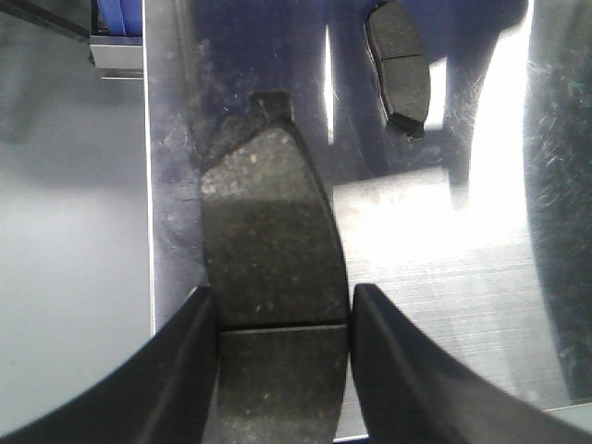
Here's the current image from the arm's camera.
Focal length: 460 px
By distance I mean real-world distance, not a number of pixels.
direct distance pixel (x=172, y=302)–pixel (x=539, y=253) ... 237 millimeters
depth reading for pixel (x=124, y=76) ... 983 millimeters
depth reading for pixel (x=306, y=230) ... 114 millimeters
